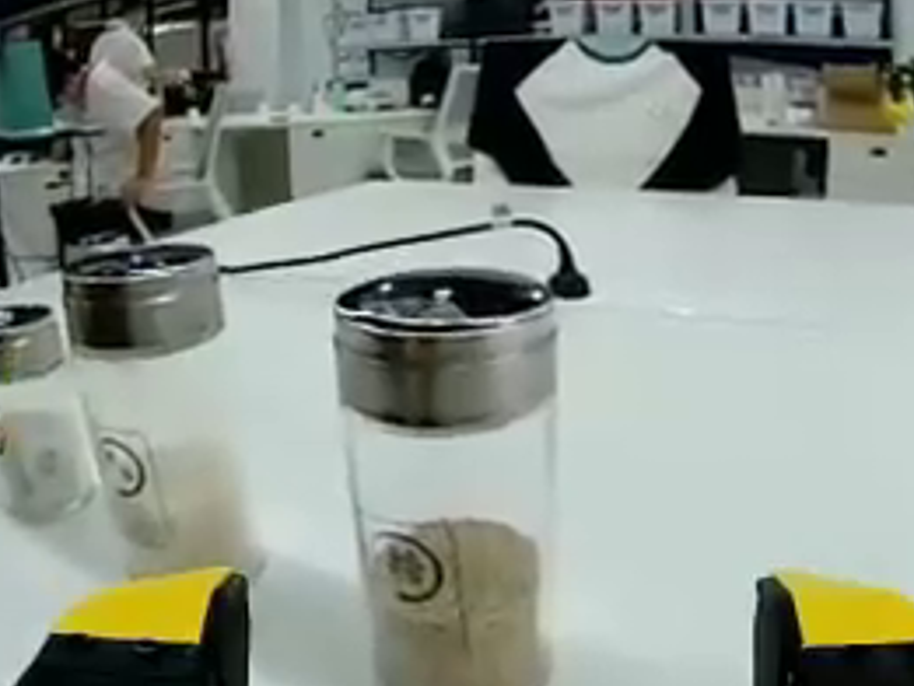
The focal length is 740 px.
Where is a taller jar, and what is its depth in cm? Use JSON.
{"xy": [442, 348], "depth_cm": 15.4}
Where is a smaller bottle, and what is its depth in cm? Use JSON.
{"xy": [145, 313], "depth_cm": 20.1}
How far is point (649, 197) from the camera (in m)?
1.089
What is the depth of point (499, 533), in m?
0.168
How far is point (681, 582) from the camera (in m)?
0.240
